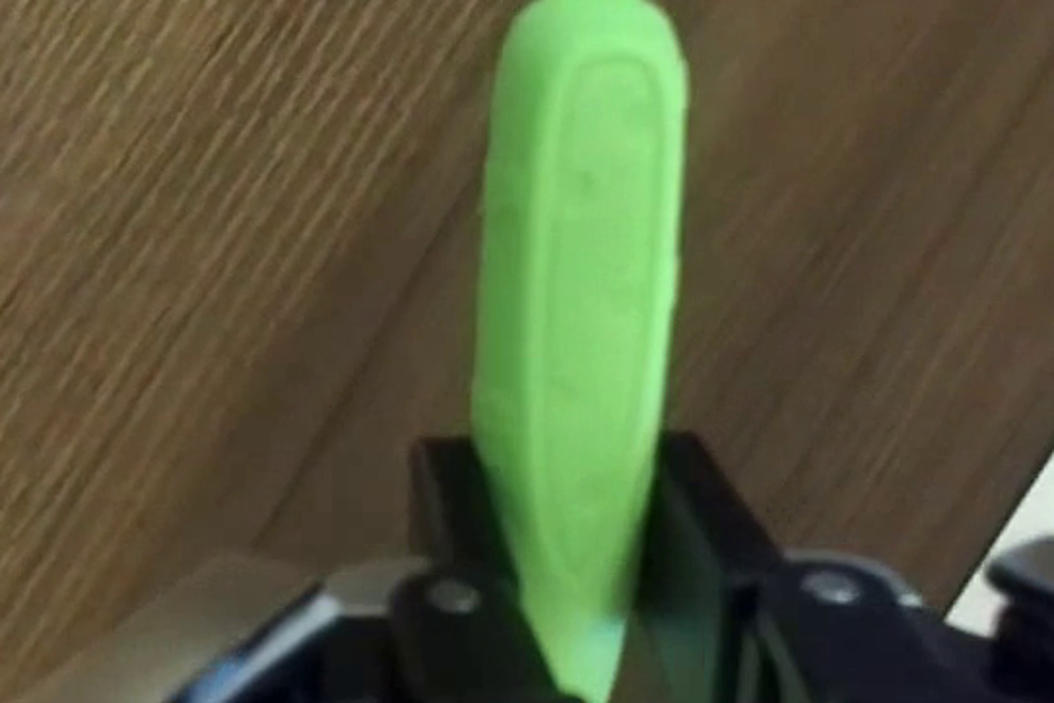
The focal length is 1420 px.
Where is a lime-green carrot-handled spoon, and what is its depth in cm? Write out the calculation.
Location: (587, 123)
Endpoints: (478, 288), (671, 300)
Apparent size = √((671 − 478)² + (300 − 288)²) = 193 px
True size ≈ 2.1 cm
Distance from the camera = focal length × true size / apparent size = 1420 × 2.1 / 193 = 15.5 cm
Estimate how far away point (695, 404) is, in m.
0.292
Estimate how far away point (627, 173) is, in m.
0.151
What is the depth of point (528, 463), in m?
0.157
